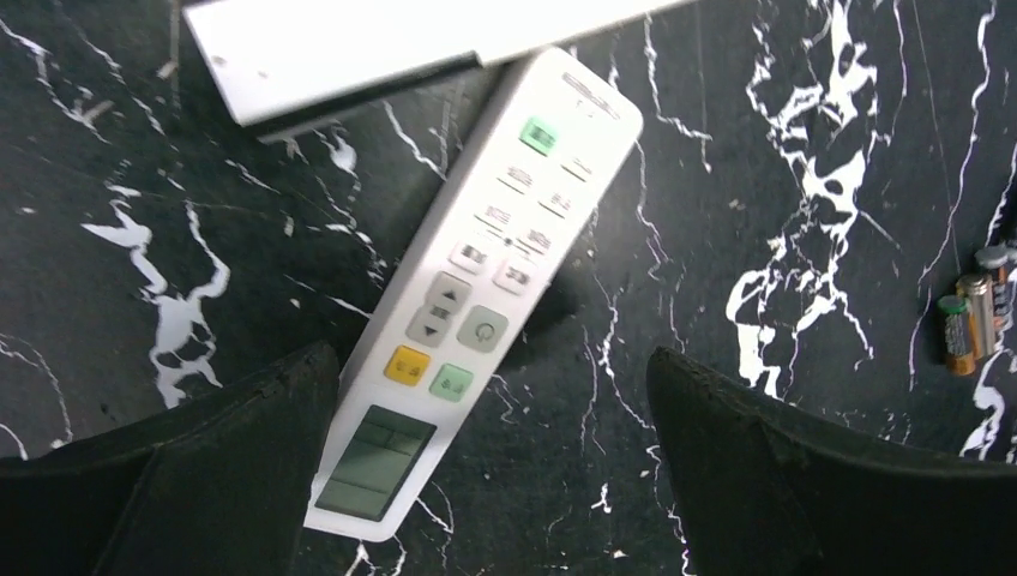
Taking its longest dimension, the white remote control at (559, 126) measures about 14.6 cm.
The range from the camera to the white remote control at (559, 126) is 12.9 cm.
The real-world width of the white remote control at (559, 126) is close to 3.6 cm.
